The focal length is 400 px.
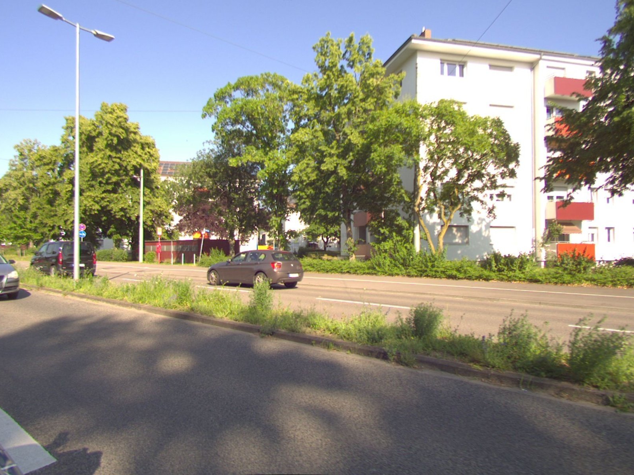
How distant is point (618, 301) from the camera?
1118 centimetres

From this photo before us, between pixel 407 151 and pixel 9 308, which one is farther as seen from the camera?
pixel 407 151

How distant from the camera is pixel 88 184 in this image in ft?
130

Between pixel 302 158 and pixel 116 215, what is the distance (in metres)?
27.3

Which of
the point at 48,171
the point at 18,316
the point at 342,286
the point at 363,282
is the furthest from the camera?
the point at 48,171

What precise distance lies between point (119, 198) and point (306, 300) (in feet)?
124

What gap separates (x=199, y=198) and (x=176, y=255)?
34.7ft

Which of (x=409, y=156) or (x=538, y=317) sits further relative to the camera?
(x=409, y=156)

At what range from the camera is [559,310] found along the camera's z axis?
983 centimetres

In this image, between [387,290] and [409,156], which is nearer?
[387,290]

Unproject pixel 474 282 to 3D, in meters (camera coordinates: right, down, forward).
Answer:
(6.24, 1.76, 16.27)

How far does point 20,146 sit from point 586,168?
7027 cm

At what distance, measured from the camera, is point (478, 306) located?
10.3 metres

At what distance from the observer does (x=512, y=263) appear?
1632 centimetres

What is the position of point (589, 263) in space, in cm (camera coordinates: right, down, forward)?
(977, 89, 1493)

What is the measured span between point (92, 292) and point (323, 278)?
726 cm

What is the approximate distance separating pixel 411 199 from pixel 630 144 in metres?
9.27

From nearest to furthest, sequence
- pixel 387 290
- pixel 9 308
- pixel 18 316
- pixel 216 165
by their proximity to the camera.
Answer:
pixel 18 316, pixel 9 308, pixel 387 290, pixel 216 165

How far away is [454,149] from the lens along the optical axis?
1756cm

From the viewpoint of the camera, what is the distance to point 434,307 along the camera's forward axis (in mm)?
10083

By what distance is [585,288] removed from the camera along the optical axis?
13.8 meters

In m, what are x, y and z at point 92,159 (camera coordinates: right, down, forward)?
(-22.66, -7.65, 38.52)

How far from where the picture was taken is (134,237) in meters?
44.1
